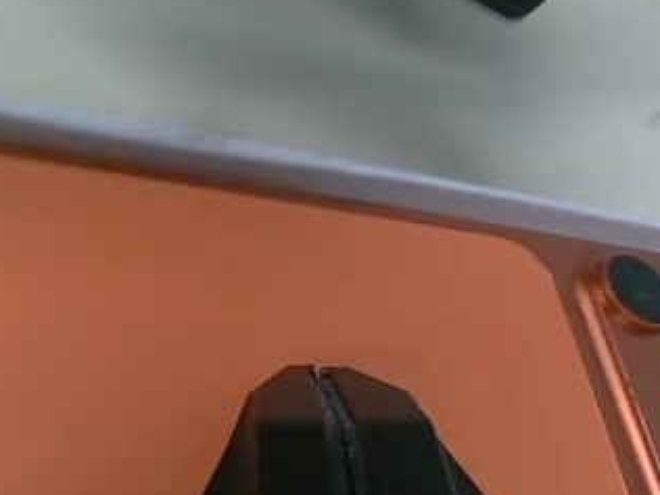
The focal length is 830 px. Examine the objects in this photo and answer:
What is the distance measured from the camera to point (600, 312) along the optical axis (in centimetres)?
15.3

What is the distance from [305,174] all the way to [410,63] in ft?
0.246

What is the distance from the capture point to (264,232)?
0.419 ft

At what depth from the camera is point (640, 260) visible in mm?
164

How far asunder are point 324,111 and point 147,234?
3.01 inches

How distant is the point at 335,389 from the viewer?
8.5cm

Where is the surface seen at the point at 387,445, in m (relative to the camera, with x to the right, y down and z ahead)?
(0.005, 0.018, 0.074)

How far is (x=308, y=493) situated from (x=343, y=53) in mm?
147

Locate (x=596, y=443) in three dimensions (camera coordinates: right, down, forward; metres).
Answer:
(0.044, 0.033, 0.138)

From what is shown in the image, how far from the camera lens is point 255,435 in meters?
0.073

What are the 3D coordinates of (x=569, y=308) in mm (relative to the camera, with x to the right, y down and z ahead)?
(43, 11, 153)

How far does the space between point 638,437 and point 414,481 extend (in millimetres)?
85

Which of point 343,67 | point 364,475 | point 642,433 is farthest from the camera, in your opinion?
point 343,67

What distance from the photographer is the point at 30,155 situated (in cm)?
11.7

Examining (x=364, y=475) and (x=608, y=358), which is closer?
(x=364, y=475)

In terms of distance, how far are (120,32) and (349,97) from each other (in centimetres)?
5.3

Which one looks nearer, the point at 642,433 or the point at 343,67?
the point at 642,433

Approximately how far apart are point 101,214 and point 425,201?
0.068m

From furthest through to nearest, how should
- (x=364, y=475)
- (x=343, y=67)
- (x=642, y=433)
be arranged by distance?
(x=343, y=67) → (x=642, y=433) → (x=364, y=475)

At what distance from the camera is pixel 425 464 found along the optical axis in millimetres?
73

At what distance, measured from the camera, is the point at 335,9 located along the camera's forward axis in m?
0.207

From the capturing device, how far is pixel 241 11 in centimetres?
19.1
